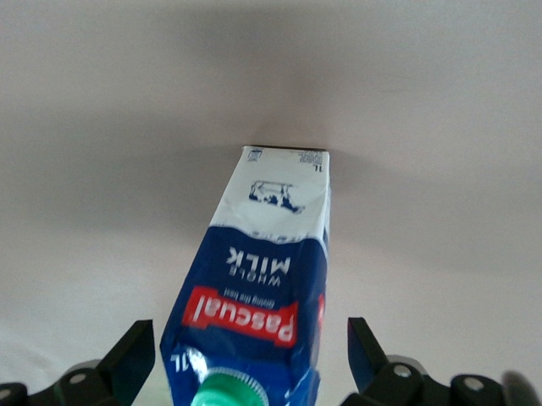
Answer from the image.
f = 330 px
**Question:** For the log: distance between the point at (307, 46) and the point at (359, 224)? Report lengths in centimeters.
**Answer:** around 16.7 centimeters

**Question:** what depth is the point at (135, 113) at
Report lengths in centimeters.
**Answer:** around 28.6 centimeters

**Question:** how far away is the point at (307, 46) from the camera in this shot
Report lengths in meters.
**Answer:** around 0.237 meters

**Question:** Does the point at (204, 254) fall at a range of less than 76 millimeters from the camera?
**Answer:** no

